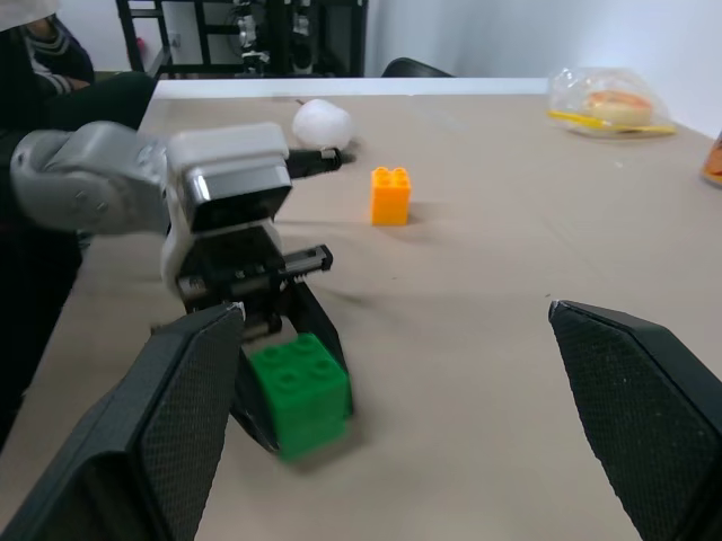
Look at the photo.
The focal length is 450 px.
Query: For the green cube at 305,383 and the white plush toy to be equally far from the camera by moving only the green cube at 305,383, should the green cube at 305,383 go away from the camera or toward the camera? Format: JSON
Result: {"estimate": "away from the camera"}
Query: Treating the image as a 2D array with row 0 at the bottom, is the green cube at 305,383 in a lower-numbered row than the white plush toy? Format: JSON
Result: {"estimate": "yes"}
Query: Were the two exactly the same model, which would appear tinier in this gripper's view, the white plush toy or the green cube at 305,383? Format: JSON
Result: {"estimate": "the white plush toy"}
